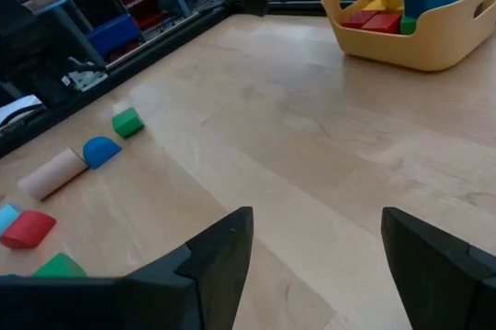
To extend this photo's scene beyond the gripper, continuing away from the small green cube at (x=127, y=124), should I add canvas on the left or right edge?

right

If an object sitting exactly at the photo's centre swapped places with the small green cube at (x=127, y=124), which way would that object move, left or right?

left

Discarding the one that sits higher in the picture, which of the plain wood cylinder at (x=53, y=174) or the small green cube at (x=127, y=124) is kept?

the plain wood cylinder

